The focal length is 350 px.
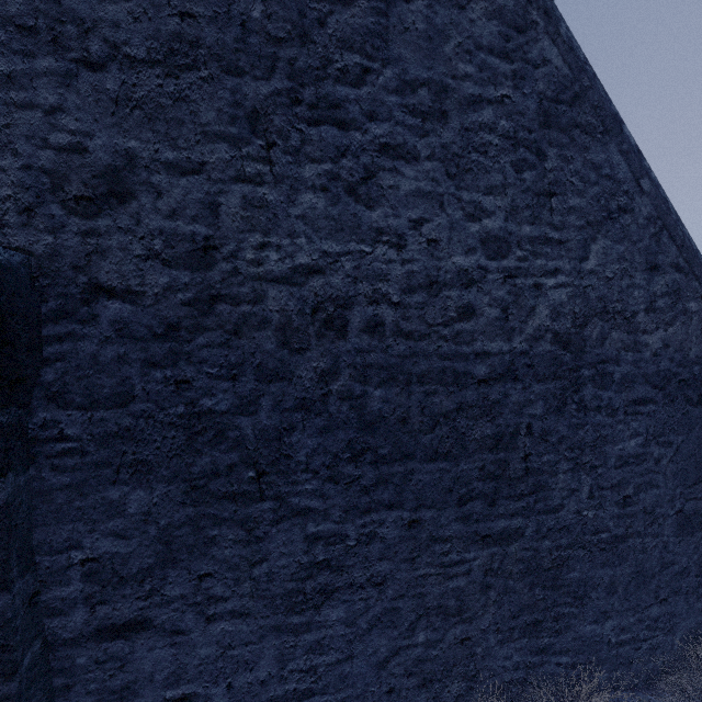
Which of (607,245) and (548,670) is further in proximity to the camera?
(548,670)

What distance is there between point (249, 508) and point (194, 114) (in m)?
2.20

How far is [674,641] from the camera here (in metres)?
3.07

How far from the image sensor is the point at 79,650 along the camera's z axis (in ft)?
6.31

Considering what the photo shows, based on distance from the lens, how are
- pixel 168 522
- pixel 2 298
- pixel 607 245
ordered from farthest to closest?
1. pixel 607 245
2. pixel 168 522
3. pixel 2 298

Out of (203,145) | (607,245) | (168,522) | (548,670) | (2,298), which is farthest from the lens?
(548,670)

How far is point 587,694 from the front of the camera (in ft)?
8.61

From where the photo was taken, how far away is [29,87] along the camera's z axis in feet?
5.38

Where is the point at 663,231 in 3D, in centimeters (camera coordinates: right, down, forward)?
(242, -92, 272)

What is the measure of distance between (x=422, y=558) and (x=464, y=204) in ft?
7.89

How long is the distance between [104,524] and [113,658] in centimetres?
79

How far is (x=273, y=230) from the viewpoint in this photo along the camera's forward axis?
77.8 inches

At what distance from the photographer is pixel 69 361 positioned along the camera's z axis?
179 centimetres

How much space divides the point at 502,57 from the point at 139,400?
9.96 ft

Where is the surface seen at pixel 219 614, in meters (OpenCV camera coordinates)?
(-0.79, 1.58, 2.10)

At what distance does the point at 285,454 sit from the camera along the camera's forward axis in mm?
2123

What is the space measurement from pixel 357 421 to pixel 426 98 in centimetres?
204

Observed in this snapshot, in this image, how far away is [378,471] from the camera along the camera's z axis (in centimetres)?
229

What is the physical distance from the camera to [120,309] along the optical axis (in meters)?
1.83

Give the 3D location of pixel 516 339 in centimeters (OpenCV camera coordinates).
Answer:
(116, -8, 247)

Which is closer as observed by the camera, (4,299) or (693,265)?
(4,299)

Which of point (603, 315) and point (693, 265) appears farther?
point (693, 265)

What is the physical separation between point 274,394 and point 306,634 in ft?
5.21
